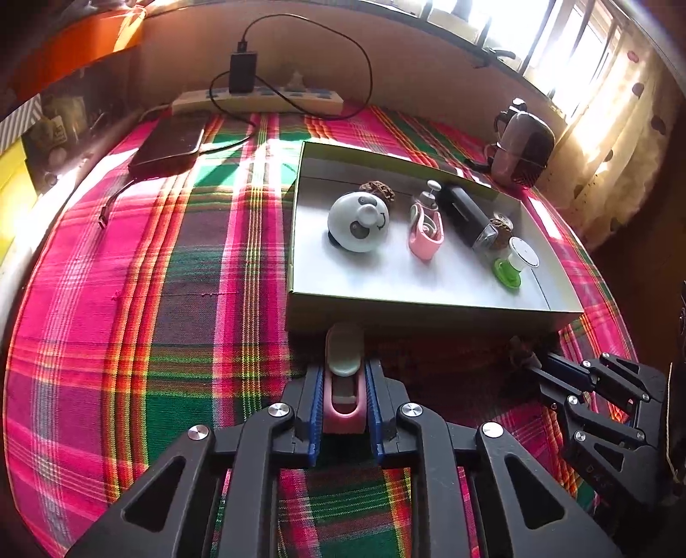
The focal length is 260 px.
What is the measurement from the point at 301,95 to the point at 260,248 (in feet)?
0.956

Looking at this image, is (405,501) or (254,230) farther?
(254,230)

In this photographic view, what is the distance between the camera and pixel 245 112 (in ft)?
0.953

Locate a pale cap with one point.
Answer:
(345,353)

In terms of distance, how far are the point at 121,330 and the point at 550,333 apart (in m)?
0.316

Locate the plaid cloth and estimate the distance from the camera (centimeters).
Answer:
(172, 275), 13.5 centimeters

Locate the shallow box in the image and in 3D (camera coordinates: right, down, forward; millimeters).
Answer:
(429, 316), at (43, 12, 126)

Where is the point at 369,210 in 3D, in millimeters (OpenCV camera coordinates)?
(17, -51, 160)

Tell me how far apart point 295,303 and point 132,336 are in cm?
9.7

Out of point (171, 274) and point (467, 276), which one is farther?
point (467, 276)

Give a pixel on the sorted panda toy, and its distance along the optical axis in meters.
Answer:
(358, 223), 0.164 meters

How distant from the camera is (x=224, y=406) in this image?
106 millimetres

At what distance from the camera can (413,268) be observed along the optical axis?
179 millimetres

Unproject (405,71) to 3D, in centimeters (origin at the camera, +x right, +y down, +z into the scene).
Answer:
(12.1, -42.3, 36.6)

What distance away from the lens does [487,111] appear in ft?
1.444

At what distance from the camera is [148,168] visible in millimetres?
174

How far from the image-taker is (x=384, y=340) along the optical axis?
0.143 metres

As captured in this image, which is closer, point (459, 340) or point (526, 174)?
point (459, 340)

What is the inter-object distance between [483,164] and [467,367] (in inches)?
14.18

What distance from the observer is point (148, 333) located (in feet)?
0.371

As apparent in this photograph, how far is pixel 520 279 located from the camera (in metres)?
0.200
